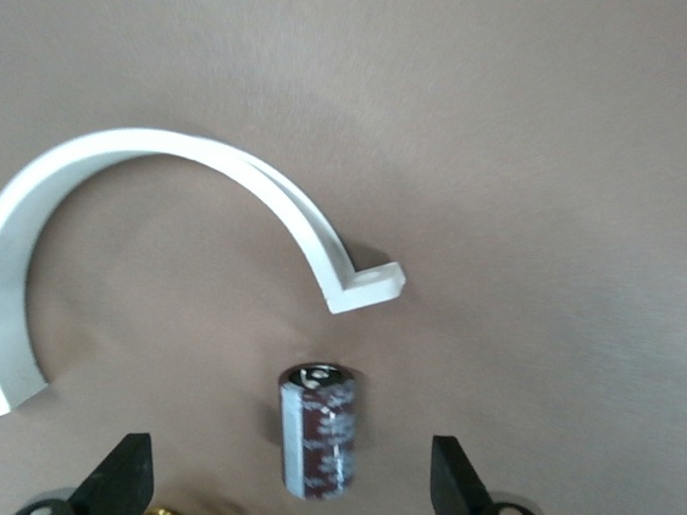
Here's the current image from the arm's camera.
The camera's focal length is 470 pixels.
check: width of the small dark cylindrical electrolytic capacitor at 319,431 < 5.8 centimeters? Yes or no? yes
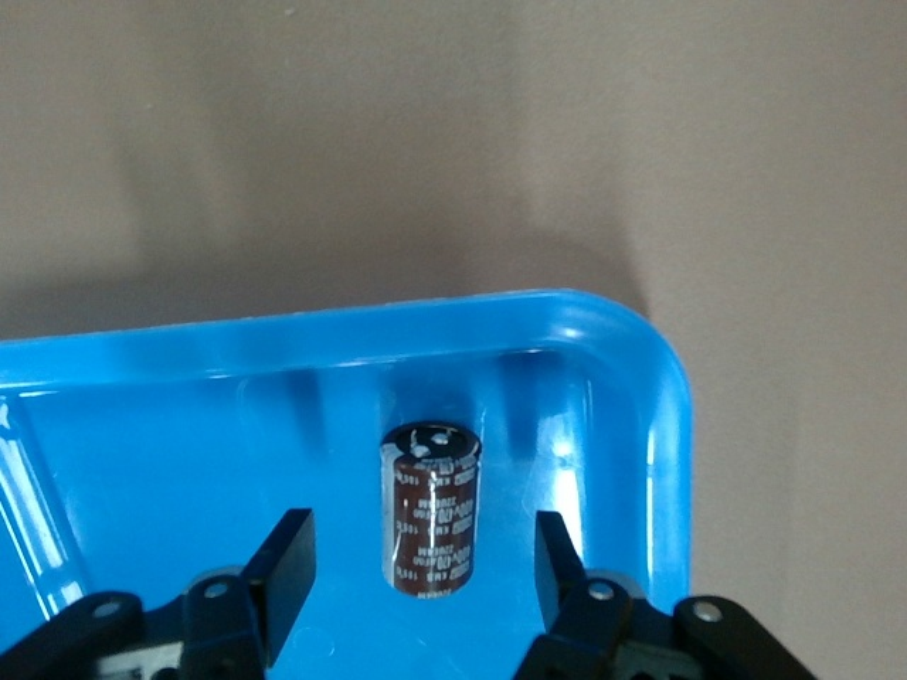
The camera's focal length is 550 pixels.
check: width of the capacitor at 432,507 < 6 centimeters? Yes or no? yes
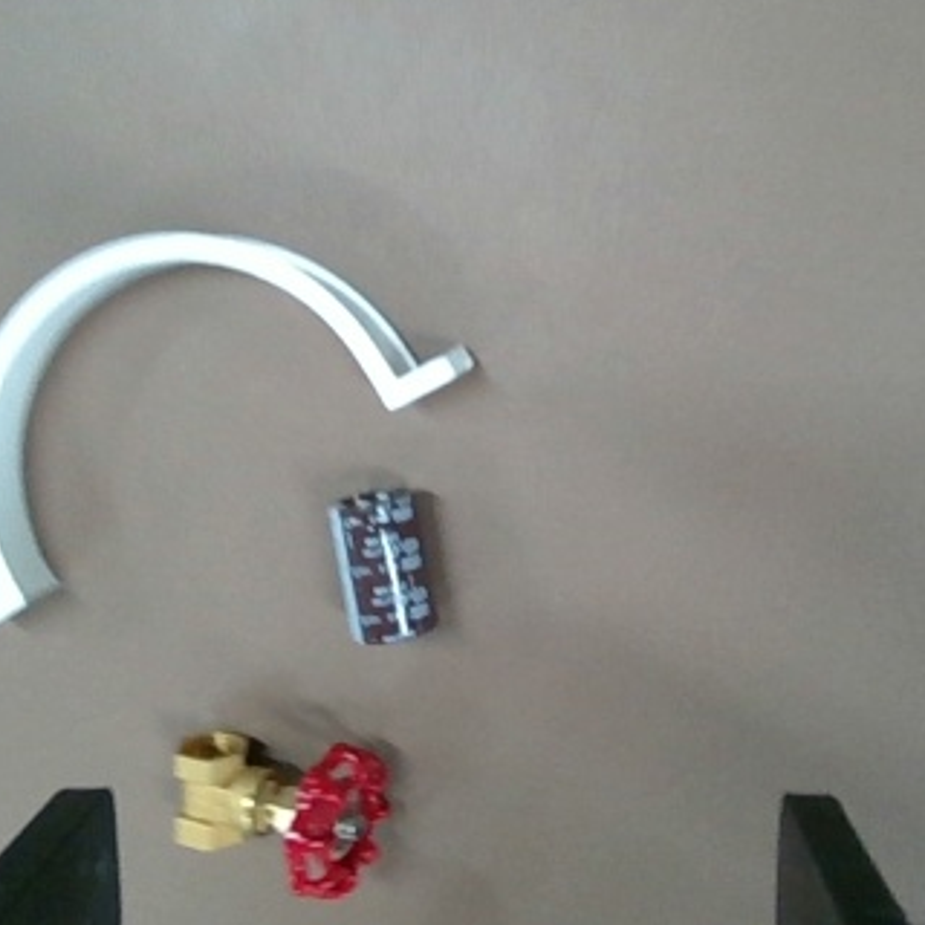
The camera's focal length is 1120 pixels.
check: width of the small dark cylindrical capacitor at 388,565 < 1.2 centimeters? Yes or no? no
